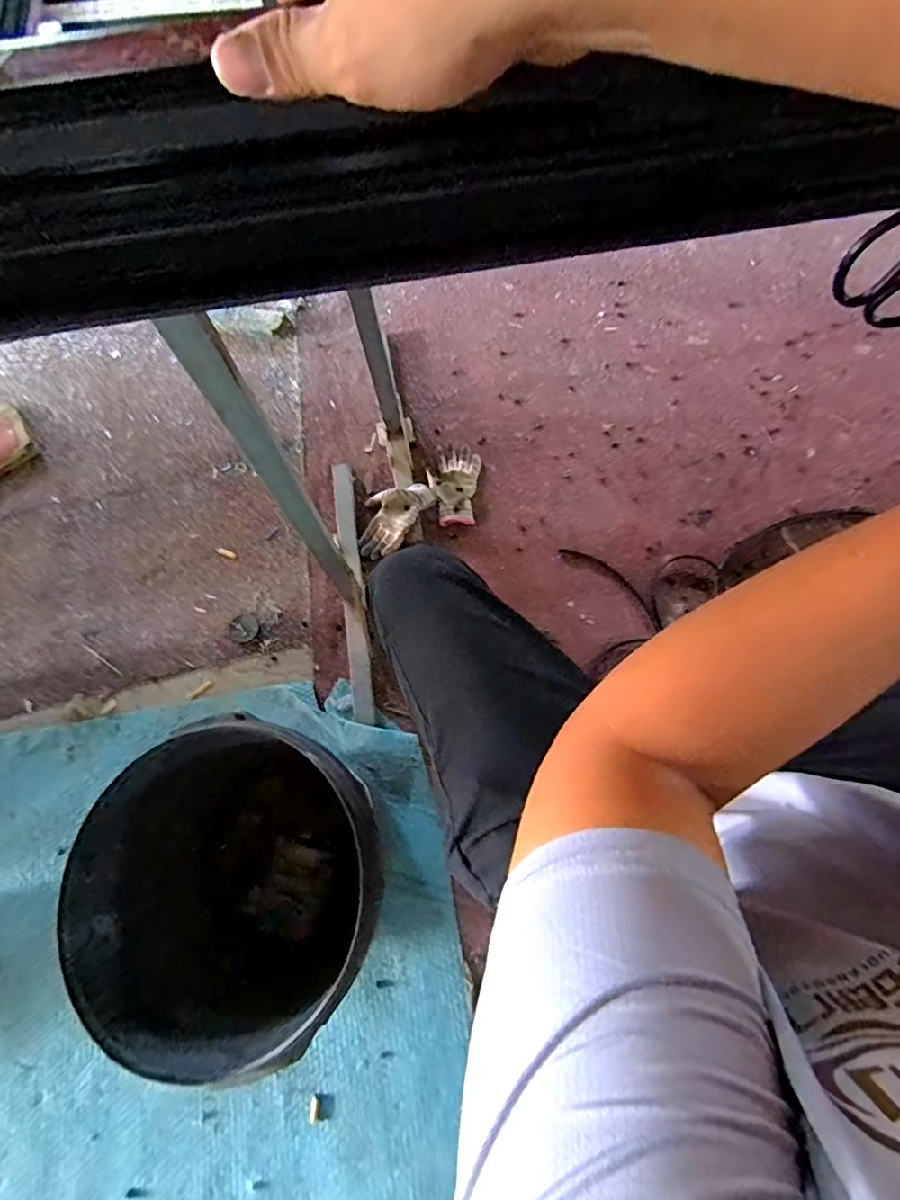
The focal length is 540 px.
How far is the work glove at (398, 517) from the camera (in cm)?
118.0
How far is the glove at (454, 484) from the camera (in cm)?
122.3
